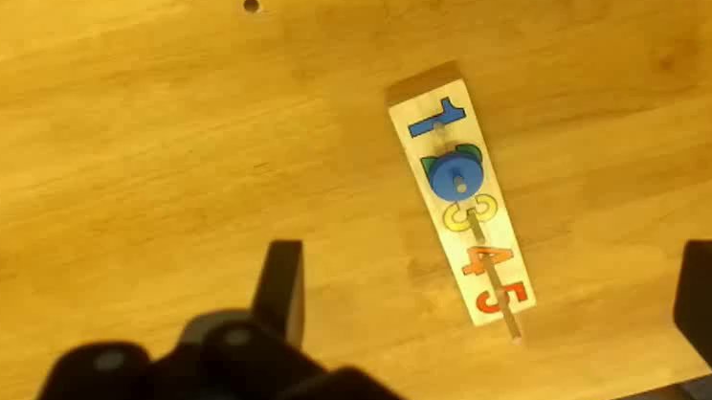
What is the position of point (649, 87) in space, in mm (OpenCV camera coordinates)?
(205, -79, 485)

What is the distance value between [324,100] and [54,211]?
0.670ft

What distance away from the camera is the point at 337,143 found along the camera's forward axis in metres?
0.483

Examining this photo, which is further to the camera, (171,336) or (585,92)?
(171,336)

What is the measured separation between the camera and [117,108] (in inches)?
17.97

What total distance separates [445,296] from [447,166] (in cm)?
13.0

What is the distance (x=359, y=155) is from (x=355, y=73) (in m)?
0.061

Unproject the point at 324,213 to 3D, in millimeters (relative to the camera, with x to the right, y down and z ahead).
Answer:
(-23, 10, 513)

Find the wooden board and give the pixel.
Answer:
(422, 88)

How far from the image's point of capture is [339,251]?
1.747 feet

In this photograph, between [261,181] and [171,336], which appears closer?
[261,181]

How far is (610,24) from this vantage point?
0.458 m

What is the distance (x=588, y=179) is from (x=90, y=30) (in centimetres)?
35.7

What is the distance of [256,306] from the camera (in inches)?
5.03

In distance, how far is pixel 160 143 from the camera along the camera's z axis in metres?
0.472

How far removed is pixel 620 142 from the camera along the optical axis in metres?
0.505

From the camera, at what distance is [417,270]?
0.550 metres

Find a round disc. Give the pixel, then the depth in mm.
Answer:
(455, 177), 492 mm
